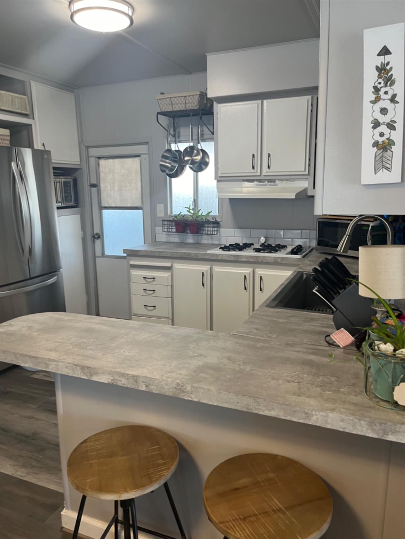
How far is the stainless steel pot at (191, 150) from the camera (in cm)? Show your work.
Endpoints: (190, 125), (201, 159)
Actual span ≈ 32.5 cm
Span in the image = √((201 - 190)² + (159 - 125)²) = 36 px
Focal length ≈ 410 px
Distance = focal length · actual span / span in the image = 410 · 32.5 / 36 = 370.1 cm
